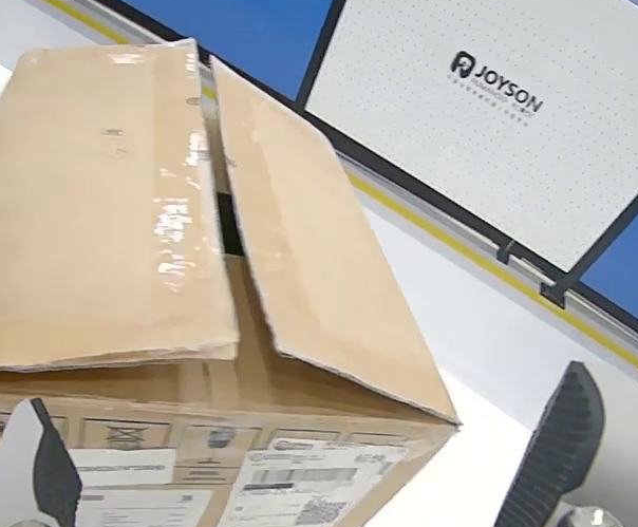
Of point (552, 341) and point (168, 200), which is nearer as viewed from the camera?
point (168, 200)

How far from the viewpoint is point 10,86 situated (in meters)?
0.326

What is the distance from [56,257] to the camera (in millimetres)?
213

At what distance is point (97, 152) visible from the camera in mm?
279

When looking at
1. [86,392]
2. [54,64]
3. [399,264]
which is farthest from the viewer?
[399,264]

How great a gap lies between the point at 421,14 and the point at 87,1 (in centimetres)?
169.2

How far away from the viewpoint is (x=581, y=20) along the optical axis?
6.597 feet

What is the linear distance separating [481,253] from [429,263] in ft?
1.304

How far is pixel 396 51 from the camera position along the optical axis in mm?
2332

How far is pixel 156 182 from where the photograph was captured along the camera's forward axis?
266 millimetres

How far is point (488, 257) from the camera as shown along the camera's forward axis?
7.626 ft

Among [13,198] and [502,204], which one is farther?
[502,204]

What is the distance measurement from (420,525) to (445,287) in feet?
5.362

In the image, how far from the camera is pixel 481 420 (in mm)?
507

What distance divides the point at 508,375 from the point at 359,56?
5.086ft

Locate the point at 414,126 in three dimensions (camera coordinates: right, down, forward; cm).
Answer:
(42.5, -60.1, 243.2)

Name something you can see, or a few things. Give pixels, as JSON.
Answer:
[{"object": "glossy tape", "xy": [180, 253]}]

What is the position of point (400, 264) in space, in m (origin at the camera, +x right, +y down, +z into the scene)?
(0.299, 0.029, 1.961)
